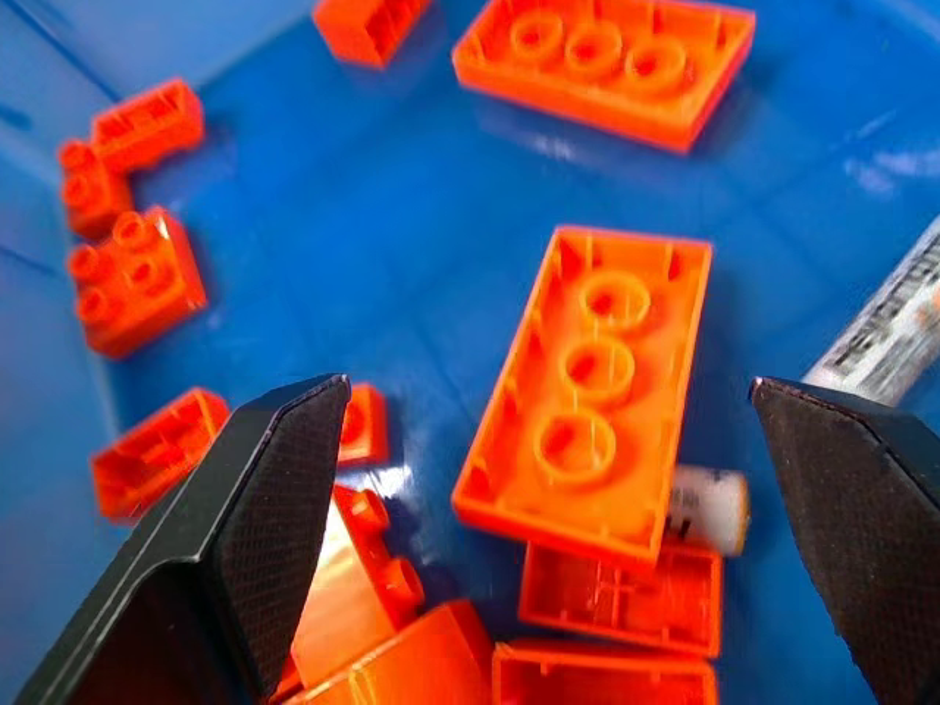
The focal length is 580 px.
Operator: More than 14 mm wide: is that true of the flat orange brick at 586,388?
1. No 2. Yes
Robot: 2.
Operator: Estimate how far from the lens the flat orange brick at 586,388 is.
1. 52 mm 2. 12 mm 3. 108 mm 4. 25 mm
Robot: 3.
